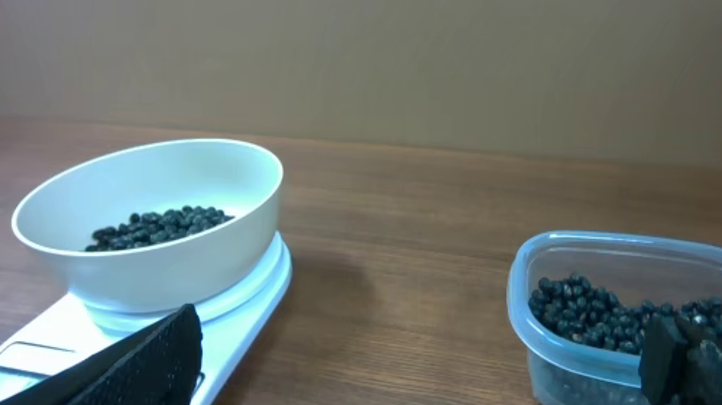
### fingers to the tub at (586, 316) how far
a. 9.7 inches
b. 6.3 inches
a.

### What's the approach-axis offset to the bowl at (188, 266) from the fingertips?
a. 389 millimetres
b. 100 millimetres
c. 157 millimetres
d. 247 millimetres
c.

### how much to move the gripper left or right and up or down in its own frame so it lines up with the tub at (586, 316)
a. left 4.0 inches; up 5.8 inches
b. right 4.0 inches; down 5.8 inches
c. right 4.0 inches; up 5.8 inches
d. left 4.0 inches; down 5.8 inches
b.

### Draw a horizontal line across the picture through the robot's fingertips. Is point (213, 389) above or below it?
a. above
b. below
b.

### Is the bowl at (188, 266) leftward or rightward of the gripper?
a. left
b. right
a.

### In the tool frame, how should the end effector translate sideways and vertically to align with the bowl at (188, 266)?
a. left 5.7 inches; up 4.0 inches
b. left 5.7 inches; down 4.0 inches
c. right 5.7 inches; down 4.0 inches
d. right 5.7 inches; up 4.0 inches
b.

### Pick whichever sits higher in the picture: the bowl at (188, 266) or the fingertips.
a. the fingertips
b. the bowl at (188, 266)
b.

